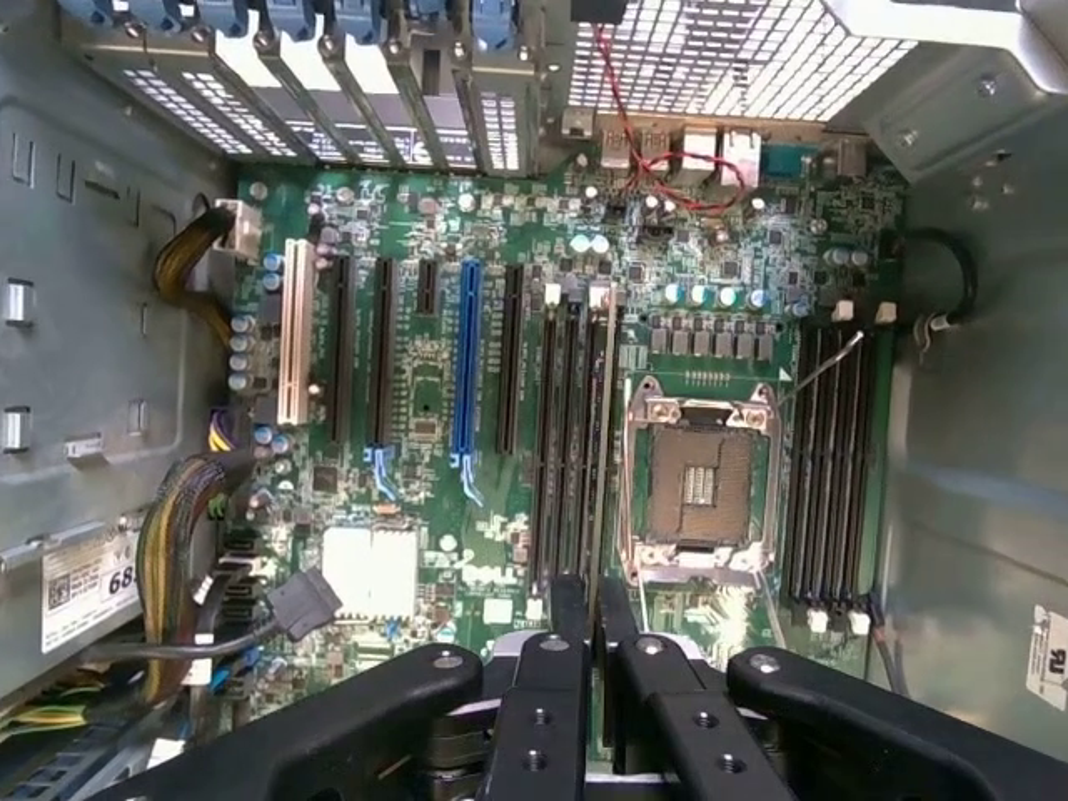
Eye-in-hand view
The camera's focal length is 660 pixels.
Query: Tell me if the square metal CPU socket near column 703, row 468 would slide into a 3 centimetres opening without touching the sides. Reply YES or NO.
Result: NO.
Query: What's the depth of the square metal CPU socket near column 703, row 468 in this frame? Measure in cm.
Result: 31.8 centimetres.
